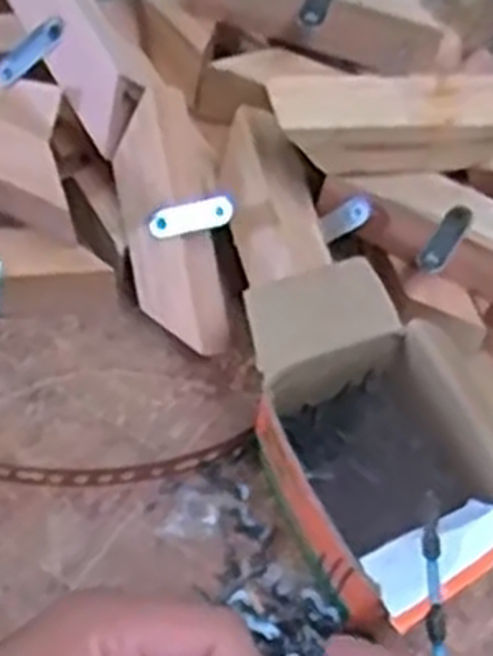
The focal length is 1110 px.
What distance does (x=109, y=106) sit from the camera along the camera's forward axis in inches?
27.37

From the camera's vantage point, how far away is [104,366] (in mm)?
702

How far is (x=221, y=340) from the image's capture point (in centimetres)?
69.7

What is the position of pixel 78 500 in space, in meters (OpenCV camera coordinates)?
(-0.098, 0.100, 0.637)

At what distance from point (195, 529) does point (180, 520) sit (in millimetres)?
11

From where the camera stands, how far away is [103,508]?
25.10 inches

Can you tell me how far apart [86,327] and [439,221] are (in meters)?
0.23

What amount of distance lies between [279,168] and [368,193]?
59mm

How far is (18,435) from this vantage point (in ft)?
2.16

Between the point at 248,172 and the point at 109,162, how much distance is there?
86 mm

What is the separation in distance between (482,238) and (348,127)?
0.10 m

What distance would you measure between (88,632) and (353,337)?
1.173 ft

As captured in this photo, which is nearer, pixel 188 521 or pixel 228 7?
pixel 188 521

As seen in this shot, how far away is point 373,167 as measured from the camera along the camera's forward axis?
0.68 m

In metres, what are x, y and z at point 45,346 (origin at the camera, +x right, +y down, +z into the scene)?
(-0.126, 0.013, 0.702)

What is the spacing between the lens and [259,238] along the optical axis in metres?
0.68

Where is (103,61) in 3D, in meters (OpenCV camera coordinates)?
(-0.086, -0.156, 0.691)

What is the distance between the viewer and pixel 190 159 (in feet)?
2.29

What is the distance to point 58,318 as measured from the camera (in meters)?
0.71
